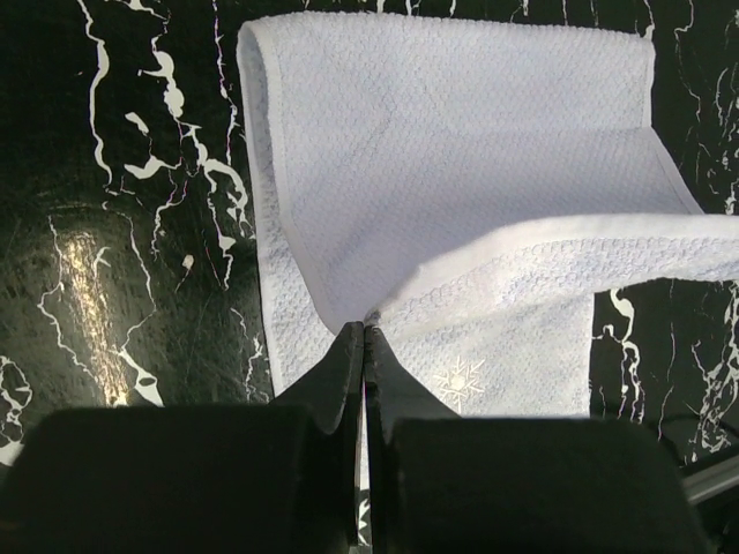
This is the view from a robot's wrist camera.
Where along the depth axis is the spot at pixel (x=321, y=64), counting from the camera? roughly 21.8cm
How far off is the spot at pixel (x=193, y=120) from the spot at pixel (x=245, y=111)? roughly 2.5cm
Which is the more distant of the spot at pixel (x=47, y=396) and the spot at pixel (x=566, y=326)? the spot at pixel (x=566, y=326)
